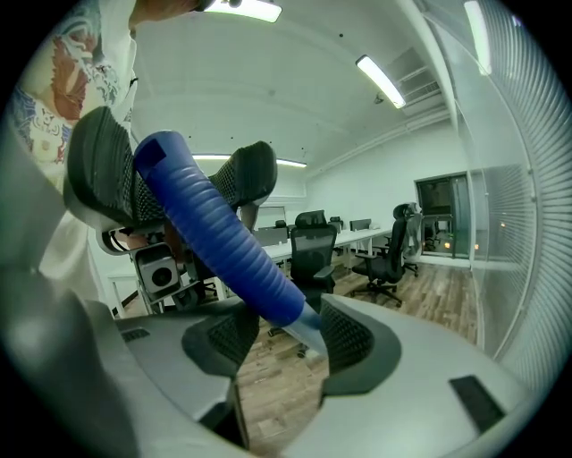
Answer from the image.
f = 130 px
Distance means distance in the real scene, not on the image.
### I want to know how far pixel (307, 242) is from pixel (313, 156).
479 centimetres

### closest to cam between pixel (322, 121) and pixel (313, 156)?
pixel (322, 121)

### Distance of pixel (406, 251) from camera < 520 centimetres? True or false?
true

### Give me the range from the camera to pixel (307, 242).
158 centimetres

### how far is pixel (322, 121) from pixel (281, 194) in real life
329 centimetres

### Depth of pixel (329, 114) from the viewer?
283 centimetres

